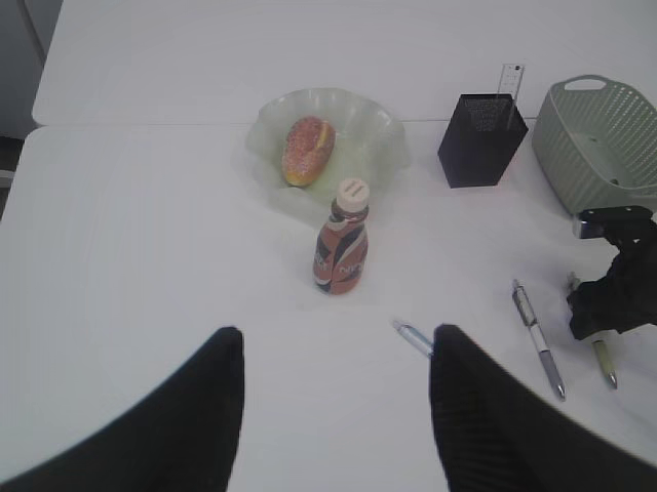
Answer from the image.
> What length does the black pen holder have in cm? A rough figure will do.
13 centimetres
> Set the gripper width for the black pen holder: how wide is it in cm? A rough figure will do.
9 centimetres
